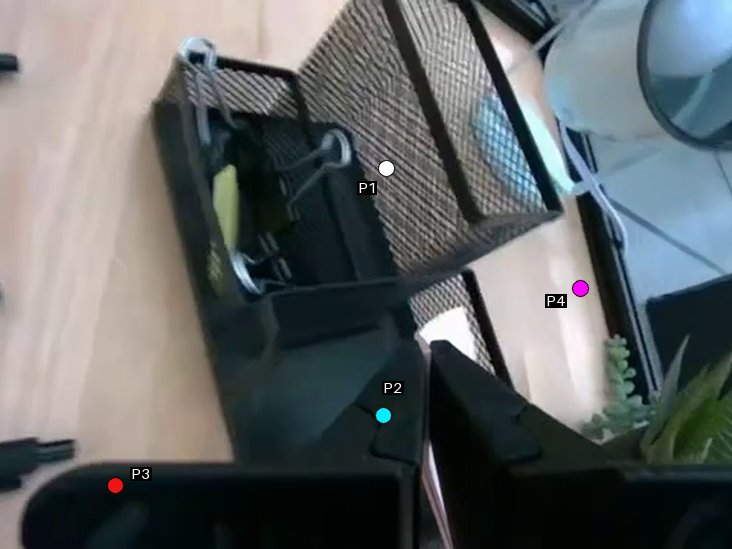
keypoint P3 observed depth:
3.5 cm
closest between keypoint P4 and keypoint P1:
keypoint P1
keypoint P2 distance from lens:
7.0 cm
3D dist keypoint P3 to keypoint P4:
38.7 cm
